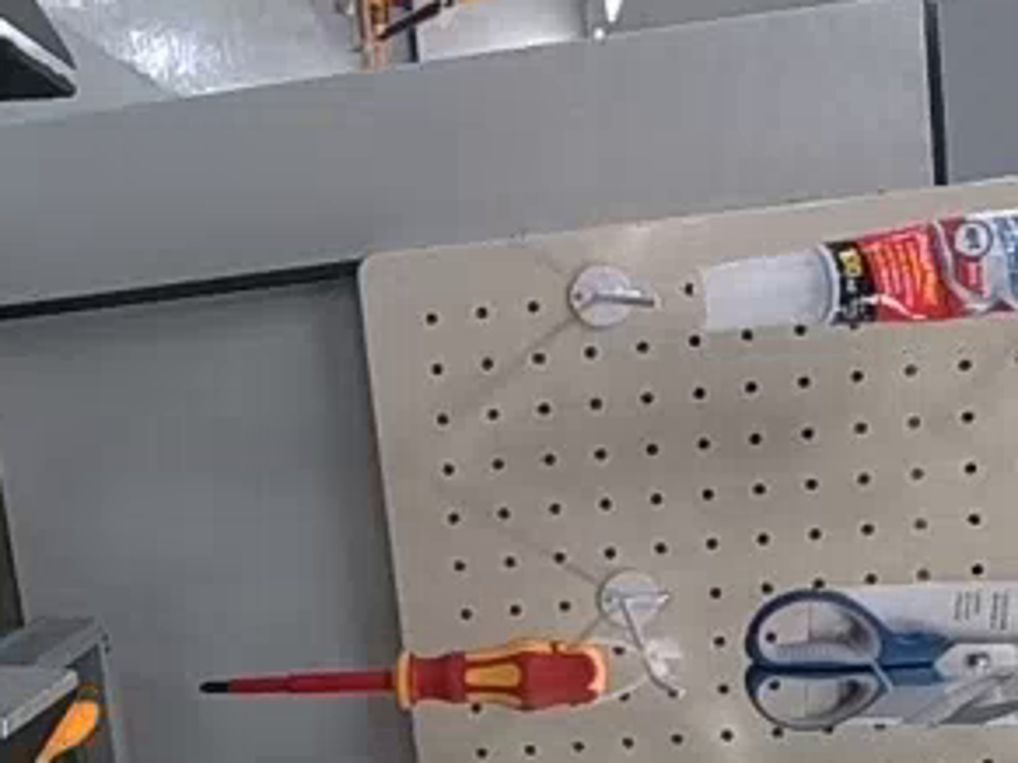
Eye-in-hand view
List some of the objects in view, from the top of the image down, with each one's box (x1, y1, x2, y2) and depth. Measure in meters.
white pegboard hook: [570, 266, 661, 329], 0.416 m
white pegboard hook: [598, 570, 682, 696], 0.437 m
red yellow screwdriver: [203, 637, 609, 710], 0.353 m

